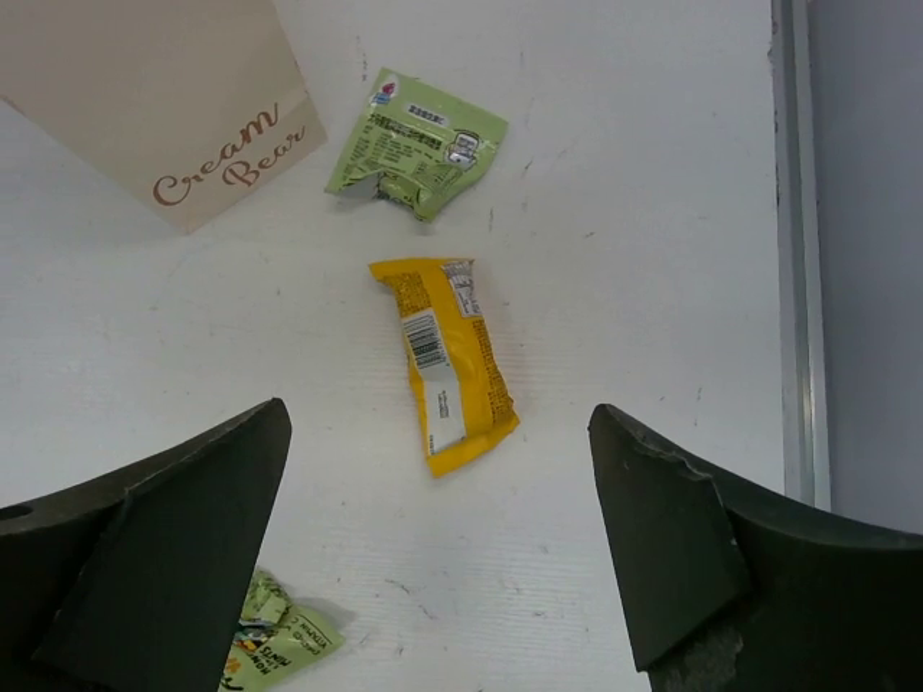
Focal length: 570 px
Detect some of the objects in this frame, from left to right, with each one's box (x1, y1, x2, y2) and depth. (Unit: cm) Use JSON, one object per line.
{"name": "brown cardboard box", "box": [0, 0, 324, 231], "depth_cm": 26.6}
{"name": "green snack packet", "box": [218, 569, 343, 692], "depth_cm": 29.9}
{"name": "green snack packet", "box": [326, 69, 508, 221], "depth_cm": 36.1}
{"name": "yellow snack packet", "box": [369, 258, 519, 477], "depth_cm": 32.0}

